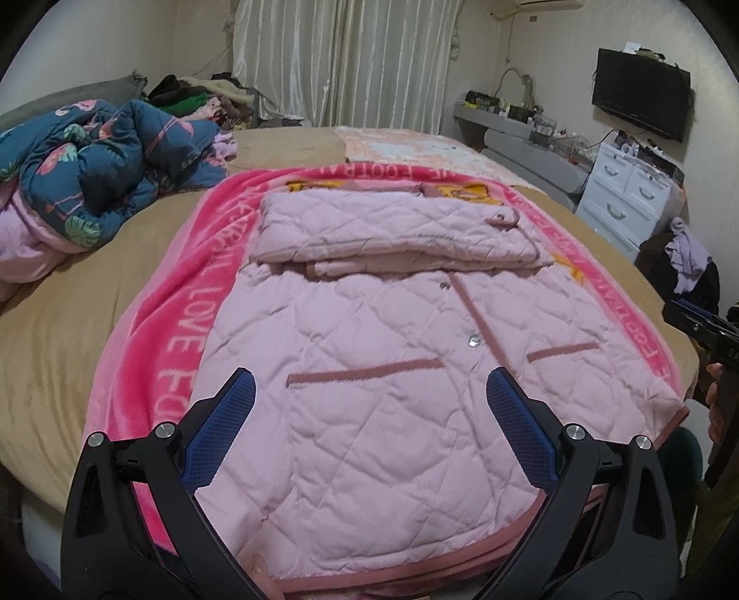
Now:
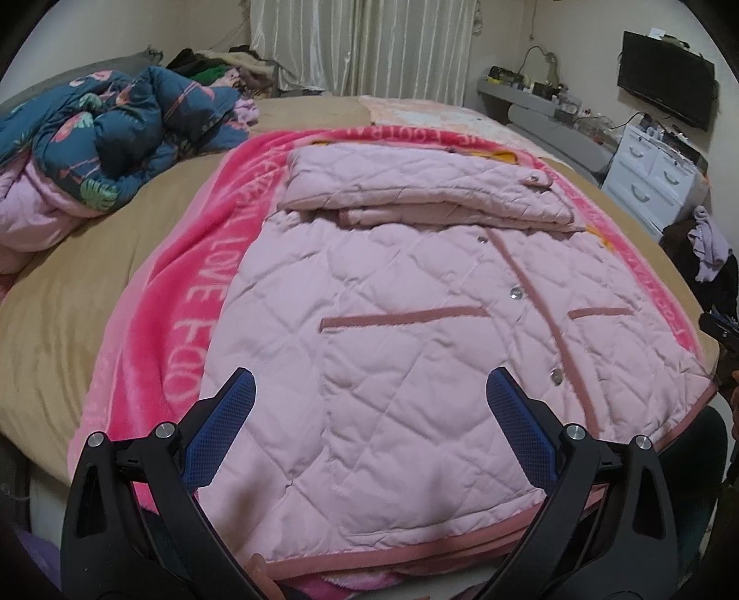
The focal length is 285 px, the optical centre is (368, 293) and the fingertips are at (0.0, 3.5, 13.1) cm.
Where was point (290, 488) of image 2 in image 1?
[265, 522]
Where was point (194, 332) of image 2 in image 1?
[176, 382]
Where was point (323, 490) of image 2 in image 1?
[294, 524]
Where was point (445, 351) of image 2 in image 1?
[399, 404]
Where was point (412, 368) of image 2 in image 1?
[367, 420]
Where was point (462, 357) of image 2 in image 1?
[415, 409]
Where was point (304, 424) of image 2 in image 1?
[275, 469]
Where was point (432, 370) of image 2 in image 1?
[386, 422]
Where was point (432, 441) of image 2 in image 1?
[386, 483]
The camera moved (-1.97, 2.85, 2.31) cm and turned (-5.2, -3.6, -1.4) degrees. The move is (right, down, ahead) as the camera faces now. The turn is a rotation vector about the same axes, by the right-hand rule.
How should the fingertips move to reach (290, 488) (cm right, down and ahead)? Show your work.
Match in image 1: (265, 522)
Lens distortion: too large to triangulate
Depth: about 14.2 cm
Right of the camera: about -4.9 cm
Down from the camera: about 12.1 cm
Offset = (right, down, depth) - fingertips = (-4.9, 12.1, 14.2) - (0.0, 3.5, 13.1) = (-4.9, 8.6, 1.1) cm
If I closed now, would that point be between the fingertips? no
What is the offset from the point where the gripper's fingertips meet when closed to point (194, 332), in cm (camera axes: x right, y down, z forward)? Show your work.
Match in image 1: (176, 382)
Lens distortion: too large to triangulate
Depth: about 23.5 cm
Right of the camera: about -16.8 cm
Down from the camera: about 3.7 cm
Offset = (right, down, depth) - fingertips = (-16.8, 3.7, 23.5) - (0.0, 3.5, 13.1) = (-16.8, 0.2, 10.4) cm
If I closed now, would that point be between the fingertips? no
